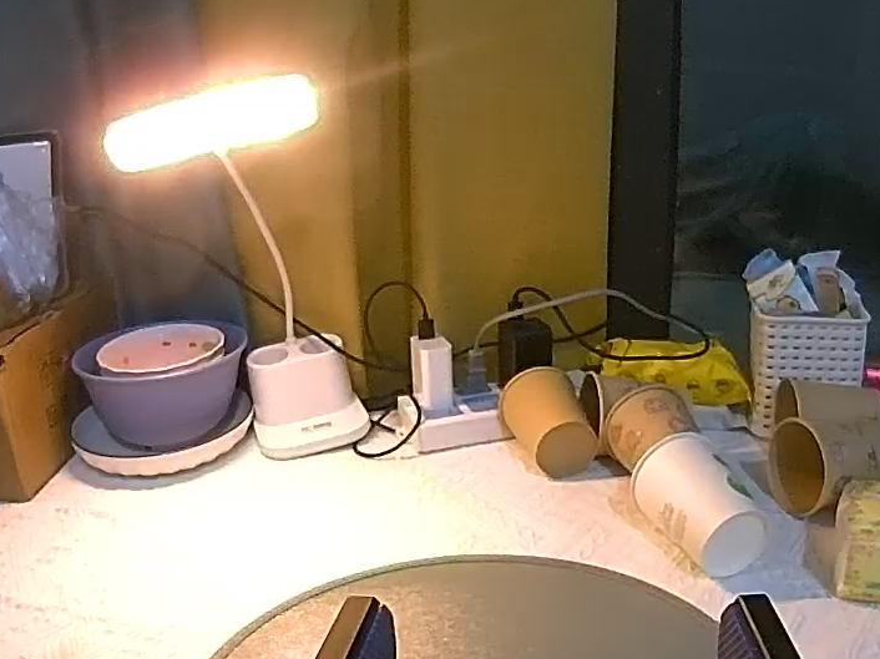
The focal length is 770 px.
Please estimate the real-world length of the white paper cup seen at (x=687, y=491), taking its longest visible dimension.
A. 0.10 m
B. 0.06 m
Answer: A
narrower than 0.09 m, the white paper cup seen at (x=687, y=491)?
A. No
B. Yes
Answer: B
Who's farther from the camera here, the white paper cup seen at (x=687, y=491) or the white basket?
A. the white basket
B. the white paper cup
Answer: A
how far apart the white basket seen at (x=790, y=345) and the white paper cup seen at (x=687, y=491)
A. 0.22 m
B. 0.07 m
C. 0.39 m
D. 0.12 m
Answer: A
